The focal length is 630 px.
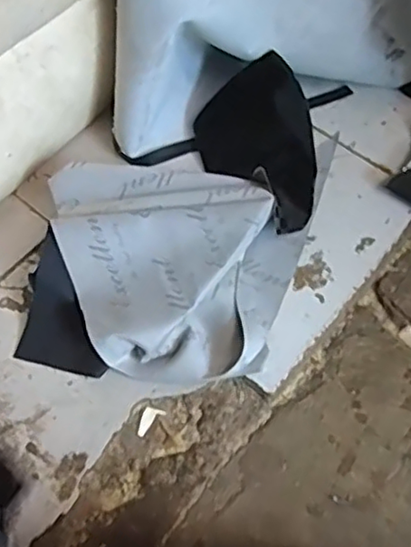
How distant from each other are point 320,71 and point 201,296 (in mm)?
307

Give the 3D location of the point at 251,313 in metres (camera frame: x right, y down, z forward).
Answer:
(0.046, 0.040, 0.631)

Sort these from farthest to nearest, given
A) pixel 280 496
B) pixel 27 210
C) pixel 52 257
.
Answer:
pixel 27 210 > pixel 52 257 > pixel 280 496

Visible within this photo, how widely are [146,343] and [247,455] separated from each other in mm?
139

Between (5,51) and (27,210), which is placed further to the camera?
(27,210)

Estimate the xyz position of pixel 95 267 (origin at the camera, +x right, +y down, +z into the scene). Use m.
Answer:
(-0.109, -0.006, 0.626)

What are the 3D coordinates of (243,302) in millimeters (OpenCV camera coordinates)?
(39, 29, 637)

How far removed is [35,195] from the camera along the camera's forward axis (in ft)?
2.38

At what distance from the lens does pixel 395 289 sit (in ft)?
2.18

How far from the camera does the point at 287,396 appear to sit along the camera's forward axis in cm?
61.3

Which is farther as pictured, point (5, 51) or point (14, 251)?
point (14, 251)

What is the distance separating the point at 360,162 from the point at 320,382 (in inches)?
10.47

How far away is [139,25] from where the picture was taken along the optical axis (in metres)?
0.61

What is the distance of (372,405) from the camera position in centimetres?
60.1

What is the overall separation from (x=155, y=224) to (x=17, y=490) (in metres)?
0.27

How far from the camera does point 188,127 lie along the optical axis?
2.489ft

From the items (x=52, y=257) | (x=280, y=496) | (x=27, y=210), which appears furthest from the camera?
(x=27, y=210)

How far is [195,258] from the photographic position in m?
0.62

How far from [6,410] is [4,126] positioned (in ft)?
0.92

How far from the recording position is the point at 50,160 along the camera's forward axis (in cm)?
73.4

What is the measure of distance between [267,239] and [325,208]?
0.257 ft

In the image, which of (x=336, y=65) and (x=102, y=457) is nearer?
(x=102, y=457)

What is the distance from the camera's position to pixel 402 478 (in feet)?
1.87
